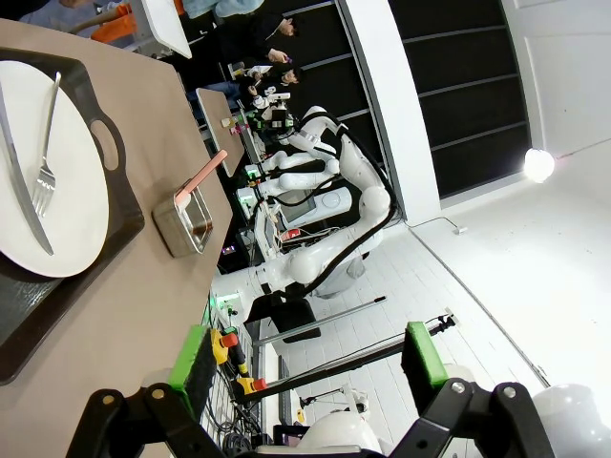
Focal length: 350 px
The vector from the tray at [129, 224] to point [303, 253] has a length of 0.72 m.
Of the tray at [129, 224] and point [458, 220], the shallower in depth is the tray at [129, 224].
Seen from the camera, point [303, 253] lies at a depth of 1.14 m.
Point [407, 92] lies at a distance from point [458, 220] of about 2.07 m.
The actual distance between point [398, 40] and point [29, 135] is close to 5.19 m.
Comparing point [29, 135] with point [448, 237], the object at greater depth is point [448, 237].
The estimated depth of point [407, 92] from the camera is 4.67 m.
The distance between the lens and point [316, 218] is 4.53 m.
